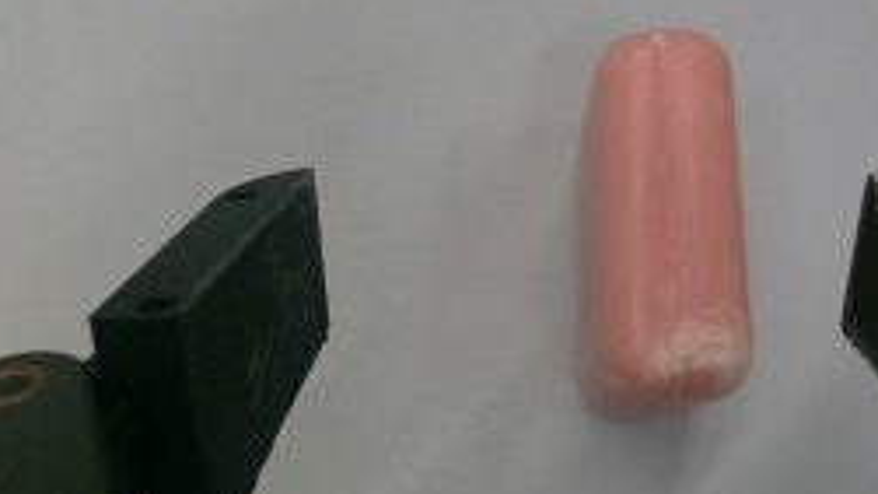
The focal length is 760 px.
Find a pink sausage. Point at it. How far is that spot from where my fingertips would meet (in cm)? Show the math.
Where the fingertips would meet: pixel (606, 252), depth ~ 11.2 cm
Pink sausage: pixel (669, 348), depth ~ 13.7 cm
Ahead = object depth - fingertip depth = 13.7 - 11.2 = 2.5 cm
Right of the fingertips ~ 1.4 cm
Down from the fingertips ~ 1.8 cm
Distance = sqrt(ahead**2 + right**2 + down**2) = sqrt(2.5**2 + 1.4**2 + 1.8**2) = 3.4 cm
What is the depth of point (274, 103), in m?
0.208
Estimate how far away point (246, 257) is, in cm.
8.5
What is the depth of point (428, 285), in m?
0.194
